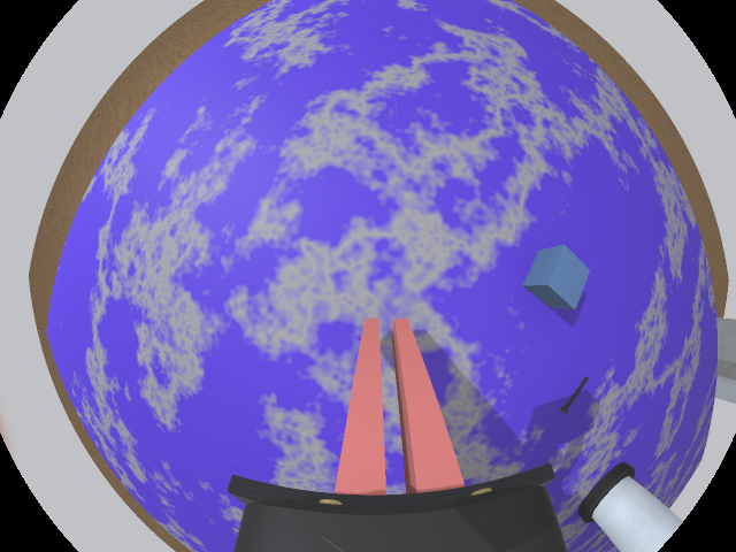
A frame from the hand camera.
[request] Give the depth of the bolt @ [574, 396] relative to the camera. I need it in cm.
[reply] 12.8
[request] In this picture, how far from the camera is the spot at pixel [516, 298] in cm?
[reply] 13.8
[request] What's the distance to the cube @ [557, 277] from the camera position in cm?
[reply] 11.1
